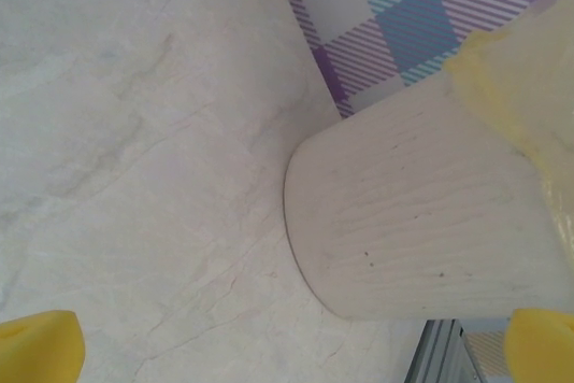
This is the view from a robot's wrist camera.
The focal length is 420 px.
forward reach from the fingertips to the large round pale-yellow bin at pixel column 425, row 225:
20.8 cm
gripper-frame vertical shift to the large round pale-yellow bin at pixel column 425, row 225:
down: 10.8 cm
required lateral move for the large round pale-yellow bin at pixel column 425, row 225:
right
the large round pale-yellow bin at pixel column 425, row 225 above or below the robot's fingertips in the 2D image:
above
